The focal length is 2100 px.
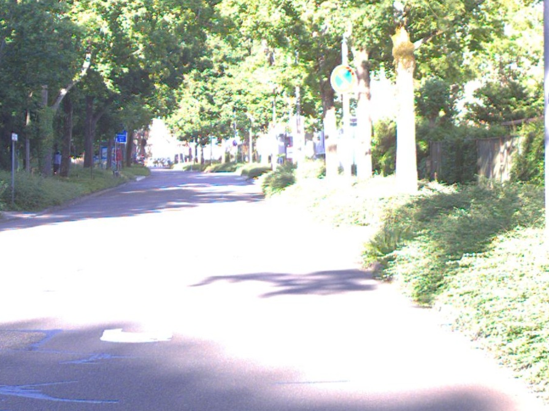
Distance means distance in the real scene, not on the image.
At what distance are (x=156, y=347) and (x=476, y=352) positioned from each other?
243 cm

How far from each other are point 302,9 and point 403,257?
128 ft

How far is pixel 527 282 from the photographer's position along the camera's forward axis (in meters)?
15.9

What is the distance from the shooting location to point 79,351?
15642 mm

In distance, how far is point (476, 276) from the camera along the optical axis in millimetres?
19624

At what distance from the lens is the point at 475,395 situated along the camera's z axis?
42.5 feet

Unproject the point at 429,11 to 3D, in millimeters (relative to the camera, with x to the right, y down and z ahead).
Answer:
(2982, -3738, 40772)

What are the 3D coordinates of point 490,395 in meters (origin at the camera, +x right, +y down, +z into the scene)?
(1.33, 1.16, 13.02)

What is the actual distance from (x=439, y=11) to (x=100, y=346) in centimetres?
2664

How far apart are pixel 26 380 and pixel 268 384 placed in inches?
62.8

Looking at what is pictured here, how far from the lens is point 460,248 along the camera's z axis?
20.8m

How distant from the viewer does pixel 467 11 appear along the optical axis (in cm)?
4017

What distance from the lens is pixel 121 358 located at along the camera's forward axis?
599 inches

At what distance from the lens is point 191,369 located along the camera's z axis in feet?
47.4

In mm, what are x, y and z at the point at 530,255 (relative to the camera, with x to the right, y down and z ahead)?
(2041, 392, 16885)

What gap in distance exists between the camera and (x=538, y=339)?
14327 mm

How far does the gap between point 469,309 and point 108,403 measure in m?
5.52
